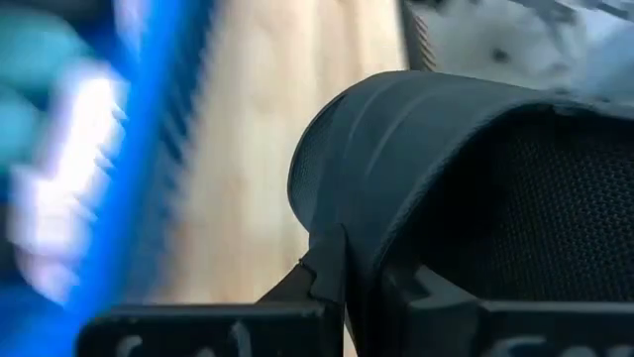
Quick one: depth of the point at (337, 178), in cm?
Somewhere near 11.3 cm.
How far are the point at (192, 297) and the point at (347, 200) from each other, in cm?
Straight line: 25.1 cm.
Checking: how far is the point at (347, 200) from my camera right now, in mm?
The point at (347, 200) sits about 103 mm away.
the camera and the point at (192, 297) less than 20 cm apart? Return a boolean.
false
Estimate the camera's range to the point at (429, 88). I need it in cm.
It's 9.7 cm away.
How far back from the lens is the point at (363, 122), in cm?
It's 10.9 cm away.
